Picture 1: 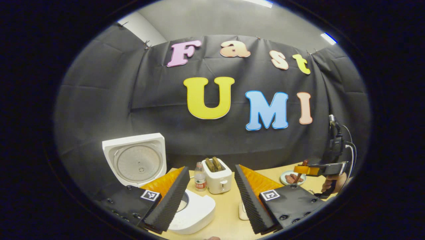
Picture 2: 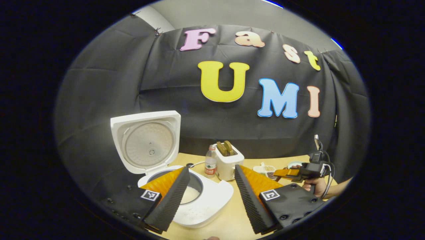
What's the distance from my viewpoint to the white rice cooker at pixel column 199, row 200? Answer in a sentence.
The camera's distance to the white rice cooker at pixel column 199, row 200 comes out to 25.4 centimetres.

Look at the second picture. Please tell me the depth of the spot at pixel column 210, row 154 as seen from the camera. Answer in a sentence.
The spot at pixel column 210, row 154 is at a depth of 57.1 centimetres.

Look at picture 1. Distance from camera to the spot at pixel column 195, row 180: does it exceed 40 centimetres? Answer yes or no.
yes

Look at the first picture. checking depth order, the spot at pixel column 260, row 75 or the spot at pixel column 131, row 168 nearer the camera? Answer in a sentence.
Of the spot at pixel column 260, row 75 and the spot at pixel column 131, row 168, the camera is closer to the spot at pixel column 131, row 168.

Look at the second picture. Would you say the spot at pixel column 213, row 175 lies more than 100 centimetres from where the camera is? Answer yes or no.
no

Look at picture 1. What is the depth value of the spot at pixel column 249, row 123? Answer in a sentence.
The spot at pixel column 249, row 123 lies at roughly 72.9 centimetres from the camera.

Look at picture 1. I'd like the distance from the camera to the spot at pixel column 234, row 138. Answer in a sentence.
In camera coordinates, the spot at pixel column 234, row 138 has a depth of 75.5 centimetres.

